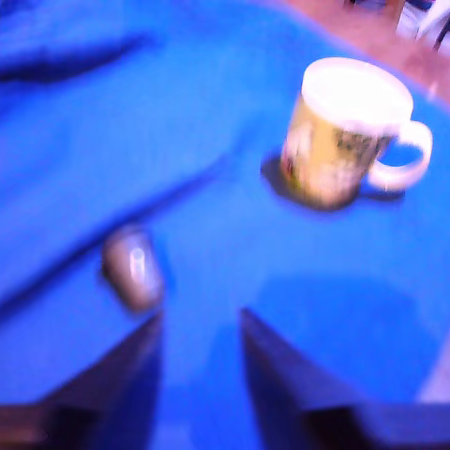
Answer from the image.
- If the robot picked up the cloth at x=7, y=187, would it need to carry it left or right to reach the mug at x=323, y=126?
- Right.
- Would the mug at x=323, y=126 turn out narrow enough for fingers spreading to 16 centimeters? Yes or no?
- Yes.
